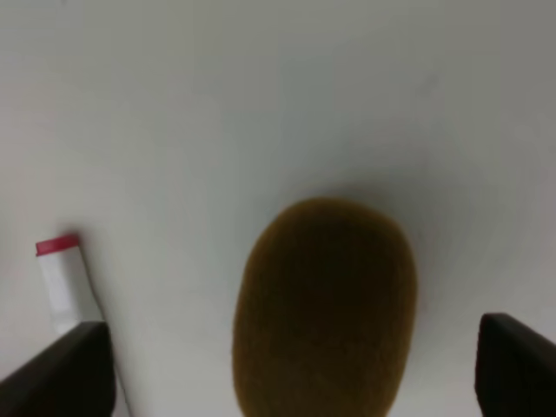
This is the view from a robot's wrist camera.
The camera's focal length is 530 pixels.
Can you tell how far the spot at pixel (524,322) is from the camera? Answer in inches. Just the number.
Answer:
7.7
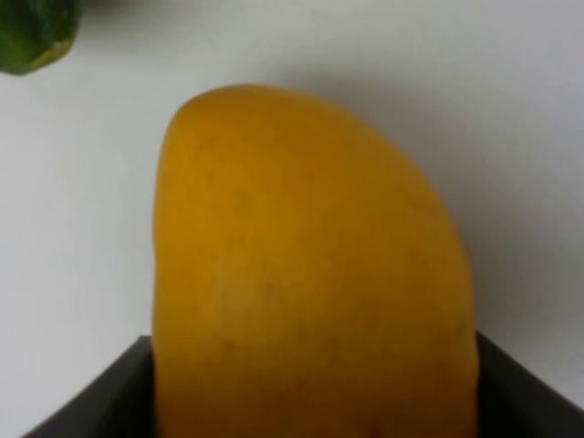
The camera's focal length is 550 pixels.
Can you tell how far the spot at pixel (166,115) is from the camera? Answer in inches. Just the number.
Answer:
5.6
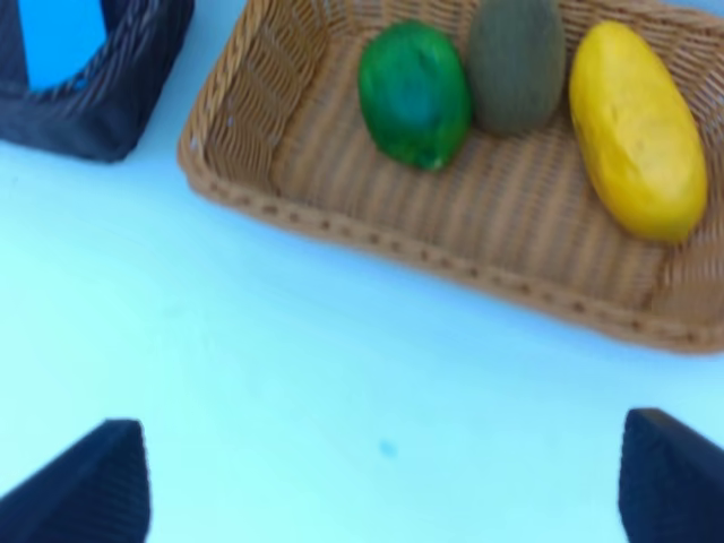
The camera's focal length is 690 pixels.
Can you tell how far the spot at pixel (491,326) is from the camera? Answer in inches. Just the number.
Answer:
16.0
